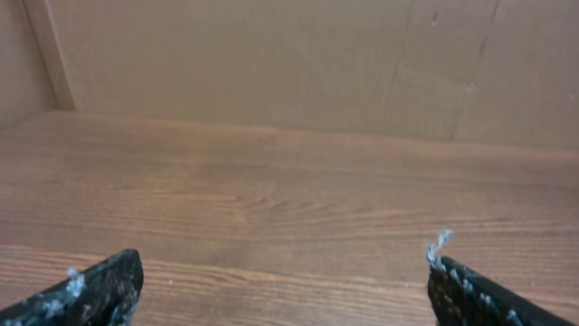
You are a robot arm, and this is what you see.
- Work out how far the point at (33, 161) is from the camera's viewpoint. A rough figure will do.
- 46 centimetres
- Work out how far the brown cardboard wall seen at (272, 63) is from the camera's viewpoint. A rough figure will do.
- 57 centimetres
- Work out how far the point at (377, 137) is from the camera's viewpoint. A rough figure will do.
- 61 centimetres
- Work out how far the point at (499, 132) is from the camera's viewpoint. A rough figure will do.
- 60 centimetres
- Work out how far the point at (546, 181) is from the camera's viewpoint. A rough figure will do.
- 49 centimetres
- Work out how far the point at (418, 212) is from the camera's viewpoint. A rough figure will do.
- 40 centimetres
